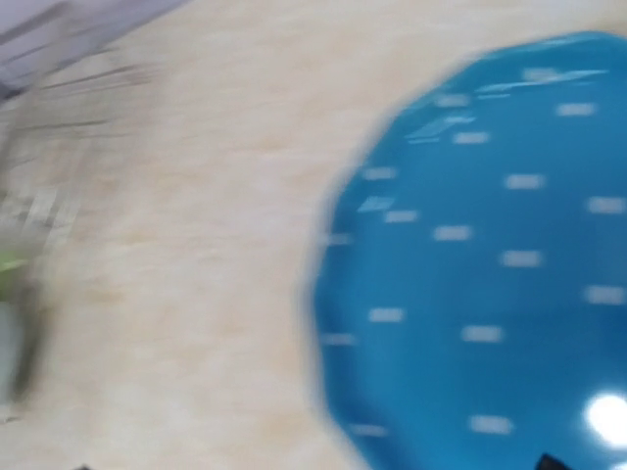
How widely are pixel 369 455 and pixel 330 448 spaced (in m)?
0.07

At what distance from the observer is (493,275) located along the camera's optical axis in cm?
18.3

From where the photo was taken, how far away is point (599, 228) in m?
0.16

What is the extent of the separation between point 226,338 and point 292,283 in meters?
0.06

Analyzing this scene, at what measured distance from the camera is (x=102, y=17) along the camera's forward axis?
587 millimetres

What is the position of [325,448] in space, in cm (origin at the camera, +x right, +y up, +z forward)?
(0.9, -10.9, 24.3)

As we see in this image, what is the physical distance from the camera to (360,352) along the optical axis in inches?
8.24

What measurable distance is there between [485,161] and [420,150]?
34 mm

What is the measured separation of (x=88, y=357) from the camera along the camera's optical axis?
0.38 metres

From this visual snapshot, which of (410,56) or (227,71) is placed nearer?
(410,56)

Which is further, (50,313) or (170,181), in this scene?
(50,313)

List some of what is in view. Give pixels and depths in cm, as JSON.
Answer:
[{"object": "blue plate", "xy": [490, 264], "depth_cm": 18.6}]

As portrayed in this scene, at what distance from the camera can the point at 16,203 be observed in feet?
1.90

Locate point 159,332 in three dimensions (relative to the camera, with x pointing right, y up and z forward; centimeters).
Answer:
(-10.6, -6.9, 34.3)

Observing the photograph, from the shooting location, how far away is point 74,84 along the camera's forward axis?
0.60m

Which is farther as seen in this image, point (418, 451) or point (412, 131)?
point (412, 131)

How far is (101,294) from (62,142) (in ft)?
0.84

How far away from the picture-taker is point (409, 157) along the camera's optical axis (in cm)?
23.1
